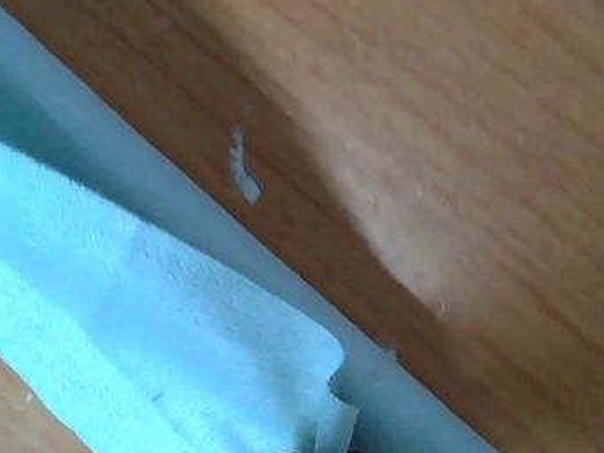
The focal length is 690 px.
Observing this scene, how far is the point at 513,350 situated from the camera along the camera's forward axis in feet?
0.291

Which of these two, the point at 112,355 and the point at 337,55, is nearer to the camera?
the point at 337,55

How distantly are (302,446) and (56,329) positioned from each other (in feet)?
0.160

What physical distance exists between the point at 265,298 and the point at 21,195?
4.2 centimetres

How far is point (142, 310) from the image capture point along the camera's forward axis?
4.06 inches

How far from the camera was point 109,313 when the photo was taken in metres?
0.107

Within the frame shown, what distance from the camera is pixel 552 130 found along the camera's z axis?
3.19 inches

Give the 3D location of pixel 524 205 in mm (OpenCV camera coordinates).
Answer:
(27, -3, 84)

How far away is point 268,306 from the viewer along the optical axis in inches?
3.67

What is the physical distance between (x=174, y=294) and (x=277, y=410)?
0.073 feet

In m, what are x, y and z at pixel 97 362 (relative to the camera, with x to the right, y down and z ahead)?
(-0.034, 0.023, 0.115)

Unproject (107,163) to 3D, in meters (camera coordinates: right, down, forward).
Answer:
(-0.028, -0.009, 0.099)

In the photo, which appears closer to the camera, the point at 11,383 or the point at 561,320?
the point at 561,320

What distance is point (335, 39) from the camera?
90 mm

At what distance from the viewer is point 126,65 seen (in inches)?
4.09

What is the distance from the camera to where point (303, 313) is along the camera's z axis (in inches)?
3.62

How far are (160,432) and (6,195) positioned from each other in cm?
4.6

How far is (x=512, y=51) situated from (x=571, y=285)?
0.029 metres

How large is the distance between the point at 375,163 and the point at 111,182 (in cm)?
3.8

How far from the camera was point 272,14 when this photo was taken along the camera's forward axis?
0.304ft

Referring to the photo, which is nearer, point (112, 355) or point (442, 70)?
point (442, 70)
